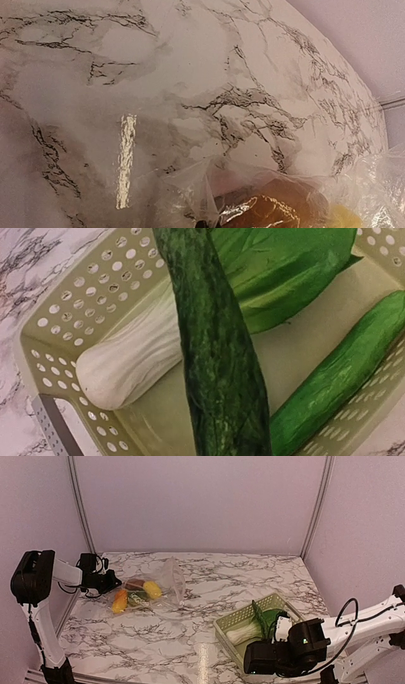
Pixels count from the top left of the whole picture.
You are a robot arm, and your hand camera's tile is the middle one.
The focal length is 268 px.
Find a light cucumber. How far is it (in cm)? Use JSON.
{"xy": [343, 375], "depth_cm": 17.0}
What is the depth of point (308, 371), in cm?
19.8
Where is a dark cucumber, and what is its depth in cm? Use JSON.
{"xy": [211, 367], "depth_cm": 7.7}
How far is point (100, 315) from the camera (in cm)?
21.7
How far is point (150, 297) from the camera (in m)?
0.24
